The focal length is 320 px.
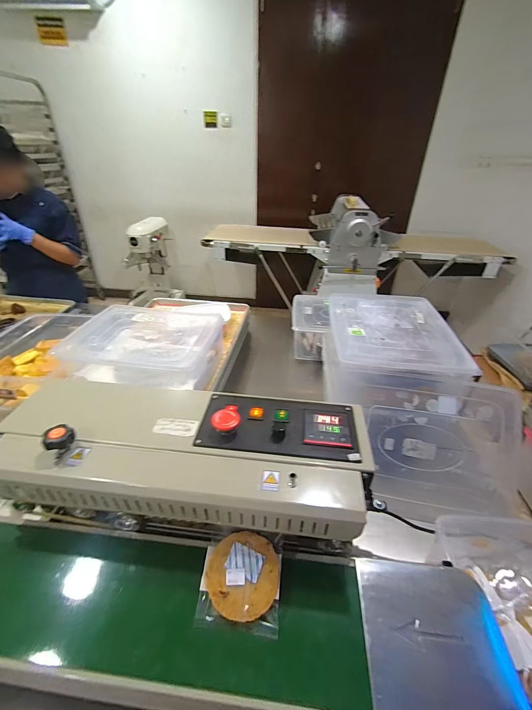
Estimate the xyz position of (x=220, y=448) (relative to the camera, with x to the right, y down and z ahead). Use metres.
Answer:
(-0.064, 0.131, 0.445)

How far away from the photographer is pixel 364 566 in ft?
1.44

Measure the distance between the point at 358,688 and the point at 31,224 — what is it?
169.5 cm

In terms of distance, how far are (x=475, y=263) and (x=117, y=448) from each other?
2.39m

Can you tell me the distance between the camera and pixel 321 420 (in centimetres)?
48.3

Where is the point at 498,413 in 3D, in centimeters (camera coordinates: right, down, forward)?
(45.5, 11.4, 62.1)

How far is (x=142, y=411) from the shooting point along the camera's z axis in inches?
21.64

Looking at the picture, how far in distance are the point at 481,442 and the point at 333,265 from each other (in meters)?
1.57

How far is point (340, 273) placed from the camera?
1.99 m

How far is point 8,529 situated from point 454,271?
2595 millimetres

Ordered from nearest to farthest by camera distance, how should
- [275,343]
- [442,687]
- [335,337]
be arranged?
[442,687]
[335,337]
[275,343]

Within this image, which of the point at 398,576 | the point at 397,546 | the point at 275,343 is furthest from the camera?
the point at 275,343

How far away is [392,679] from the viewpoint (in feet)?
1.10

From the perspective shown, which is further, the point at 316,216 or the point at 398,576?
the point at 316,216

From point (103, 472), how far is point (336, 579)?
1.110 feet

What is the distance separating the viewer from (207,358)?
819 millimetres

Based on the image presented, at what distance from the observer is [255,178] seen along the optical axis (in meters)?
2.51

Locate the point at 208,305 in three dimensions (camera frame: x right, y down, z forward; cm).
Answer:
(-19.0, -16.4, 105.5)

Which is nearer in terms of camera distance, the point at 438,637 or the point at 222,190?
the point at 438,637

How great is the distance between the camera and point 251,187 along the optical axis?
2556 millimetres

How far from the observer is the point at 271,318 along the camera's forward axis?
144.1cm

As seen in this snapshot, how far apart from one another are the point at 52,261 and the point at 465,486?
1669 mm

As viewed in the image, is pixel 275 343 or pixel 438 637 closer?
pixel 438 637
